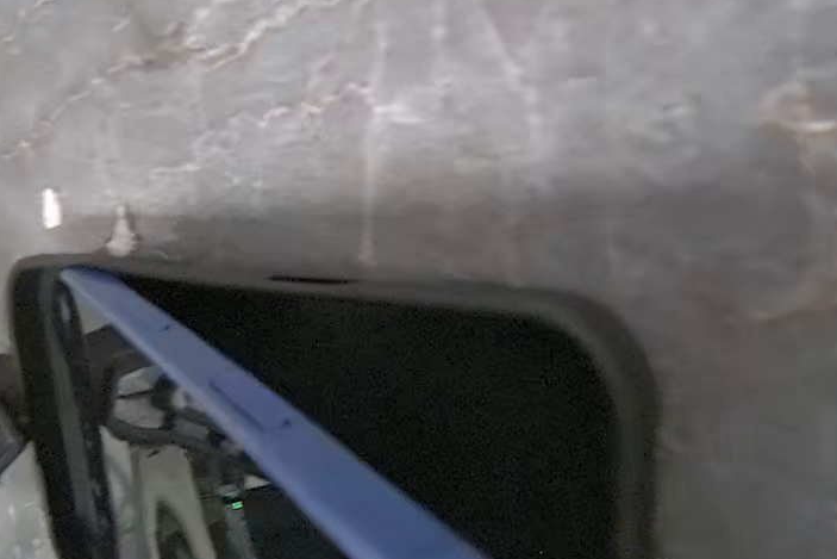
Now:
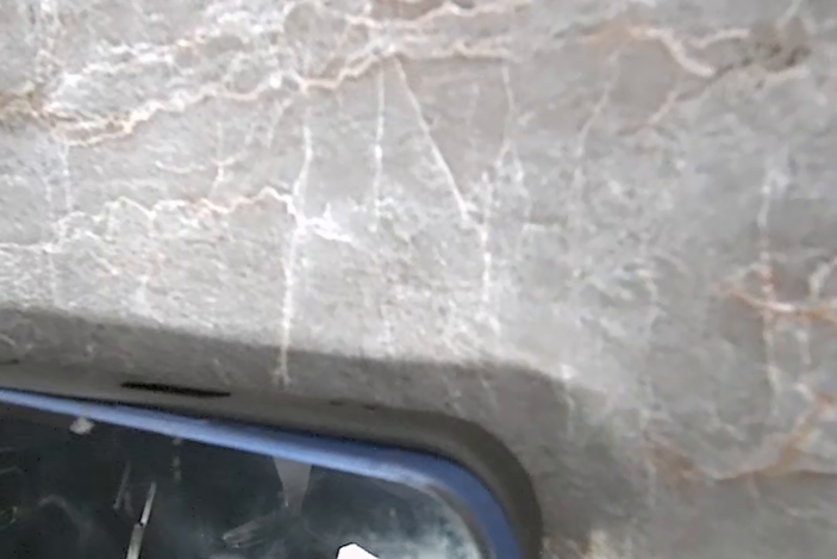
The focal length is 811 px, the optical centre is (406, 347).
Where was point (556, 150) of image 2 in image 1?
[593, 1]
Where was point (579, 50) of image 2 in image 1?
out of view
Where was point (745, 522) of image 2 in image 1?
[791, 365]
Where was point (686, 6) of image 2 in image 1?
out of view
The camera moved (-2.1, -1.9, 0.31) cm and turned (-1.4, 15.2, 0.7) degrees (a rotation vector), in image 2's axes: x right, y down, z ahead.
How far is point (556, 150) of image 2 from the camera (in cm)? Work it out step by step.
Same point in image 1: (593, 1)
Lens distortion: small, but non-square pixels can throw off triangulation
Estimated depth ~ 9.2 cm
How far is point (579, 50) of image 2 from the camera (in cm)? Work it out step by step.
Same point in image 1: out of view, so can't triangulate
Estimated depth ~ 8.8 cm
